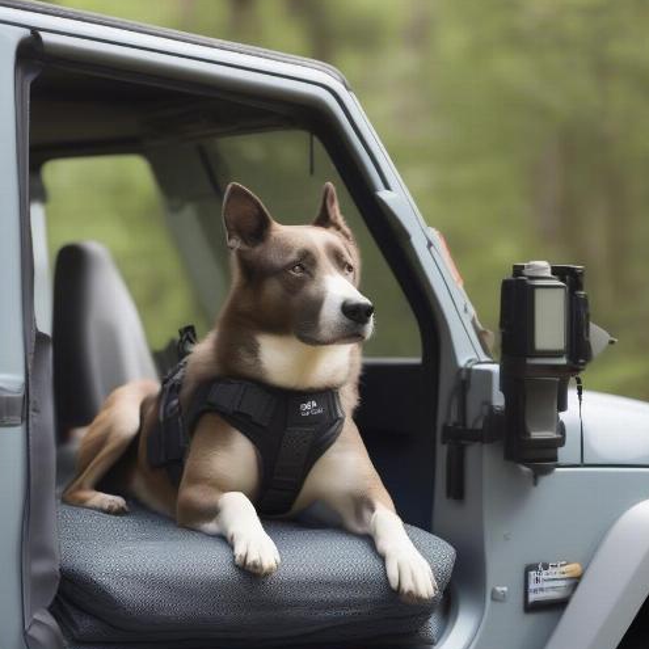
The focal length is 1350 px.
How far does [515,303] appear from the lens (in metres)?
3.09

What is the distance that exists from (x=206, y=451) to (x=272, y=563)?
0.43 meters

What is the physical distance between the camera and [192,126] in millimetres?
4039

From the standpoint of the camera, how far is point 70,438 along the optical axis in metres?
4.50

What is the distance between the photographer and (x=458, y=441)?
326 centimetres

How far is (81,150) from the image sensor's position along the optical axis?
15.1 feet

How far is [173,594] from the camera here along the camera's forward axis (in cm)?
277

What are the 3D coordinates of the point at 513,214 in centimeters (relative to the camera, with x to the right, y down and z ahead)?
(175, -102, 1247)

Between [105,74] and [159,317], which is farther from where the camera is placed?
[159,317]

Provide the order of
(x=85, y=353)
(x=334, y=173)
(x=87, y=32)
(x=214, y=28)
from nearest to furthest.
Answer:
1. (x=87, y=32)
2. (x=334, y=173)
3. (x=85, y=353)
4. (x=214, y=28)

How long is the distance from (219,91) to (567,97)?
9.84 metres

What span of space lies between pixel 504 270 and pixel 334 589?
9.52 m

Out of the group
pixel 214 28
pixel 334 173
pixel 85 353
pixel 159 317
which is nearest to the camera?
pixel 334 173

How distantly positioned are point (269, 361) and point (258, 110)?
0.71m

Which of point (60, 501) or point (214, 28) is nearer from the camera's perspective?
point (60, 501)

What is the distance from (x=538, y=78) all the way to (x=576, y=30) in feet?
1.78

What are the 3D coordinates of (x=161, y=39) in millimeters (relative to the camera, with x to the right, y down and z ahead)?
(-360, -629, 2980)

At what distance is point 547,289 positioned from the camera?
3072mm

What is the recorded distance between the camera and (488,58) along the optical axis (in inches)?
492

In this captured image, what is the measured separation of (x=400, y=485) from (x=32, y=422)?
4.01 ft

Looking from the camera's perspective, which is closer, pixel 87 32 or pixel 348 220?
pixel 87 32

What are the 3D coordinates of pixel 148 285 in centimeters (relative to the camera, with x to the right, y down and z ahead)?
(-141, -31, 1078)

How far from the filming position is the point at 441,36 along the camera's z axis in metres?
12.6
